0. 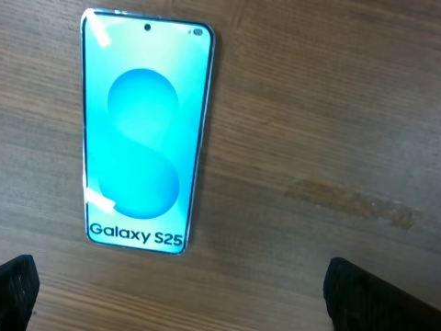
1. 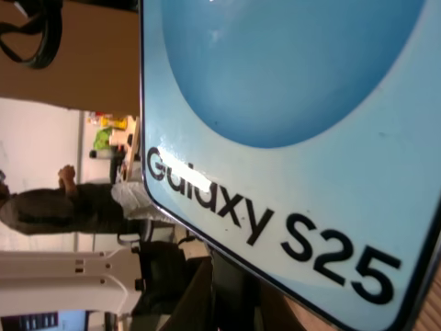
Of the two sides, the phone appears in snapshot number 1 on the right.
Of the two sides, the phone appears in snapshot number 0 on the left.
